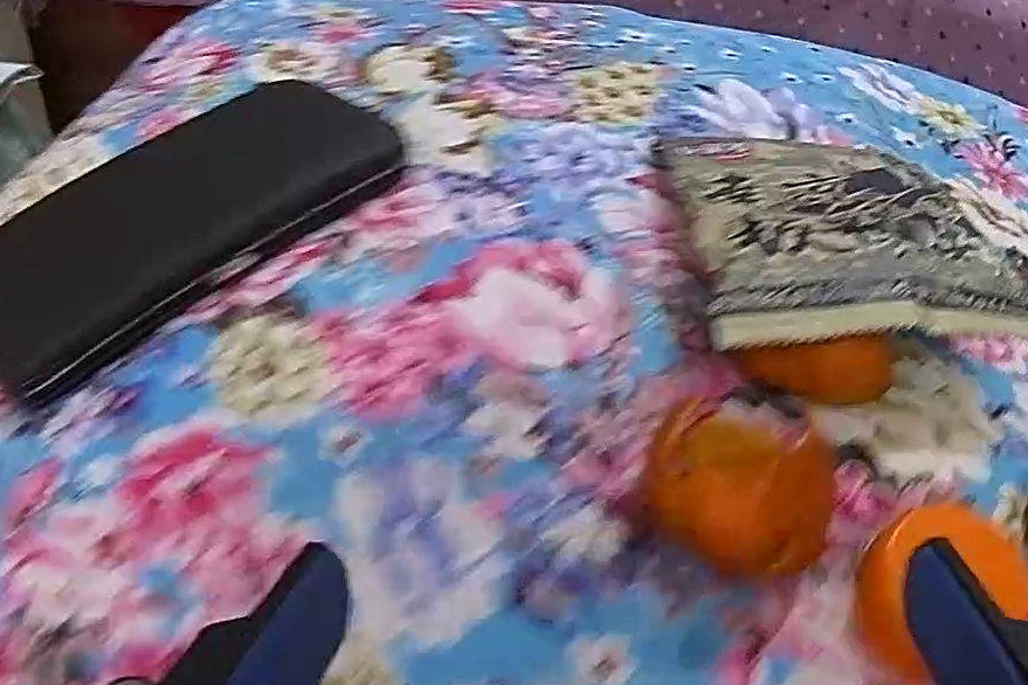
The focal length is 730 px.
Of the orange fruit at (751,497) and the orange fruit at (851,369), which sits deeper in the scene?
the orange fruit at (851,369)
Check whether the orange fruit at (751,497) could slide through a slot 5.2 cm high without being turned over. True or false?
true
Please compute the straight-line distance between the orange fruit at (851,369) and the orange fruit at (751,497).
5.8 cm
